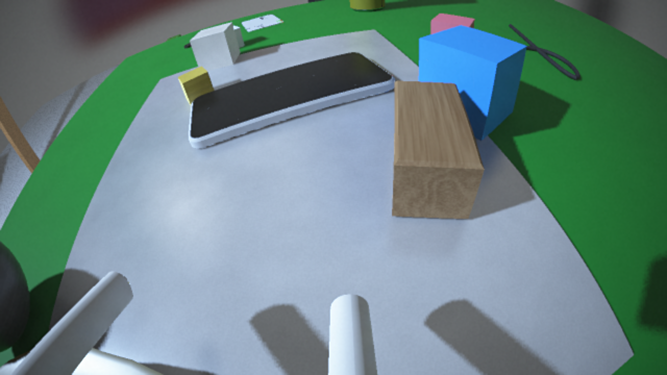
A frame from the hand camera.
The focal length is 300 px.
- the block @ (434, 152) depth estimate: 4.1 inches
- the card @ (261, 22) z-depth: 16.3 inches
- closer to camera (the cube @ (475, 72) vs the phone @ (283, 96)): the cube
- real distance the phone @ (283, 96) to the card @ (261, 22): 12.0 inches
